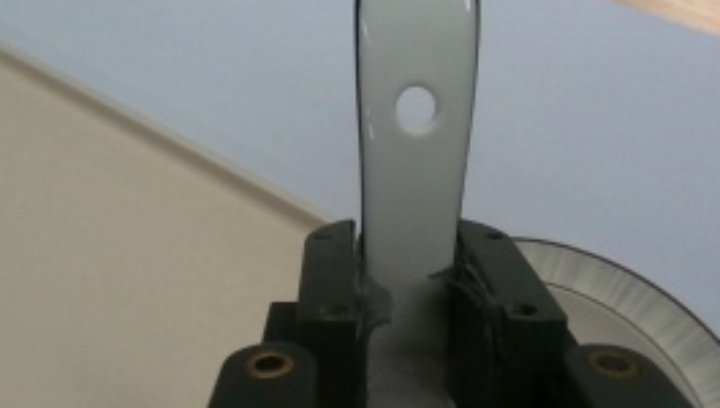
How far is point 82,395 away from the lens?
0.250m

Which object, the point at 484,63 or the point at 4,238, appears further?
the point at 484,63

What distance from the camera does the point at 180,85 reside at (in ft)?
1.158

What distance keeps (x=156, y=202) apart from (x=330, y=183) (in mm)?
90

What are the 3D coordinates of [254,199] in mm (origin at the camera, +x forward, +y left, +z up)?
(302, 54, 2)

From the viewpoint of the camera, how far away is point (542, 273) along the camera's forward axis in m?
0.252

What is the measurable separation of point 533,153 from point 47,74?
0.919ft

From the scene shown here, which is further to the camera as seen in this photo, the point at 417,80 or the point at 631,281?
the point at 631,281

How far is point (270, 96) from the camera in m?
0.348

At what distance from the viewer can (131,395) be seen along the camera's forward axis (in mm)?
250

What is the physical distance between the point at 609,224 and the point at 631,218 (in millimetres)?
12

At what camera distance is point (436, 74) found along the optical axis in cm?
8.4

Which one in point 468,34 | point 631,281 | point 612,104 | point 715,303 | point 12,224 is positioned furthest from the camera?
point 612,104

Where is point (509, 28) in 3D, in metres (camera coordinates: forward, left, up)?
(0.377, -0.094, 0.109)

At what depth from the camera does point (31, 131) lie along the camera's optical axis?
33.0 cm

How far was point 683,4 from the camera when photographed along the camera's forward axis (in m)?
0.417

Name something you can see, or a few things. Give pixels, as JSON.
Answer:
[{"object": "white ceramic spoon", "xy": [417, 115]}]

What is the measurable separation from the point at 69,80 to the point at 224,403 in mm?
330
